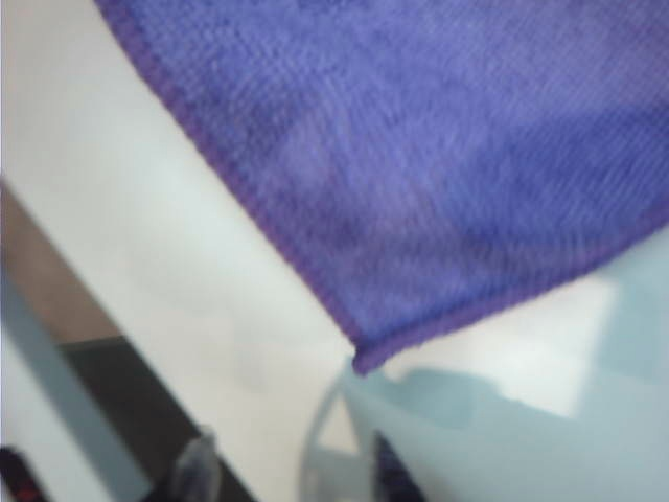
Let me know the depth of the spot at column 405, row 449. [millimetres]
140 millimeters
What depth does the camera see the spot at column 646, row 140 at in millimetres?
102 millimeters
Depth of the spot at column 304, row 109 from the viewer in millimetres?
120 millimeters
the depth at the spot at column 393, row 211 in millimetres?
117 millimeters
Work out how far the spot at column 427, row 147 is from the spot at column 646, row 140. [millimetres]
46 millimeters
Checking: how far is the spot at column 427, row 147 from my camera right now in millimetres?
114 millimeters
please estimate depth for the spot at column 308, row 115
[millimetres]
120 millimeters
